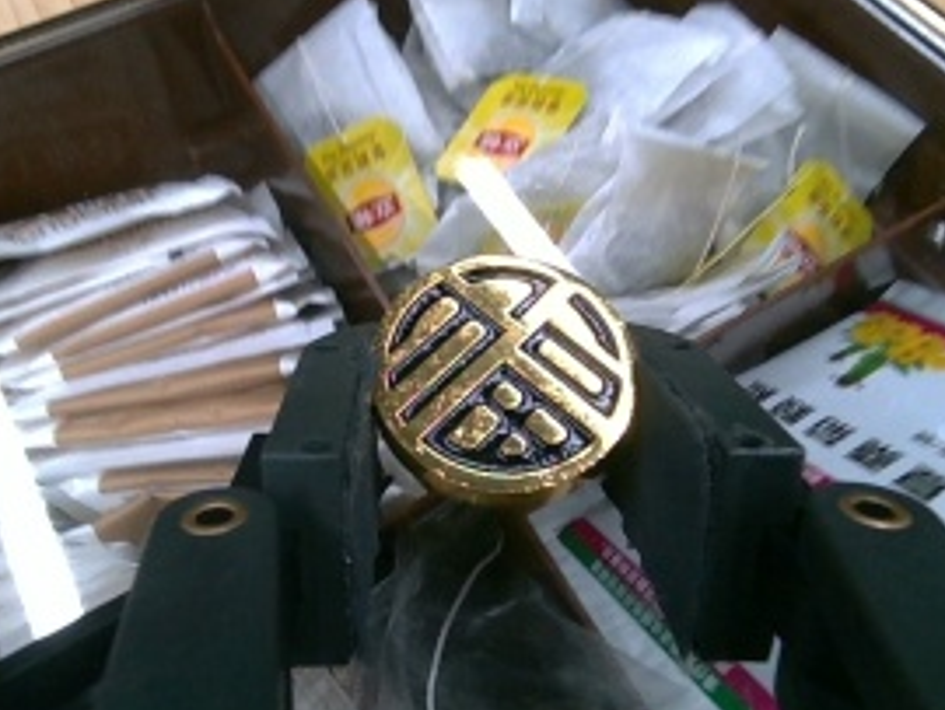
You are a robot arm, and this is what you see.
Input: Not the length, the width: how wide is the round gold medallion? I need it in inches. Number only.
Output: 1.2
